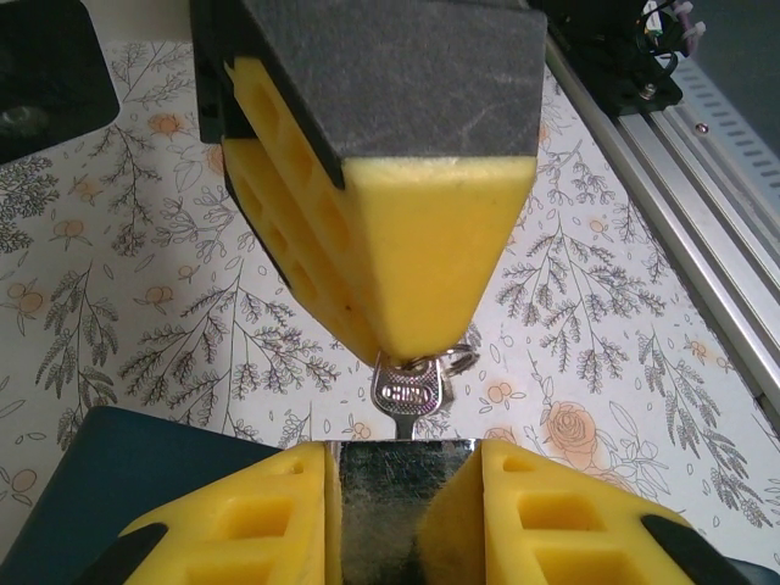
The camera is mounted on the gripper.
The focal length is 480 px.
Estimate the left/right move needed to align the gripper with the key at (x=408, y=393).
Lining my fingers up with the key at (x=408, y=393) takes a sideways move of 0.1 centimeters to the right.

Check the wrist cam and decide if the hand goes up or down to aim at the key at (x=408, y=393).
For pointing at the key at (x=408, y=393), the required shift in the wrist image is up.

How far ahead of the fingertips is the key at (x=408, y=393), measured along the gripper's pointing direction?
Along the gripper's pointing direction, the key at (x=408, y=393) lies ahead of the fingertips by 0.7 centimeters.

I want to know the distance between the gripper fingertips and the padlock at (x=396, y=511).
From the end effector fingertips to the padlock at (x=396, y=511) it is 1.2 centimeters.

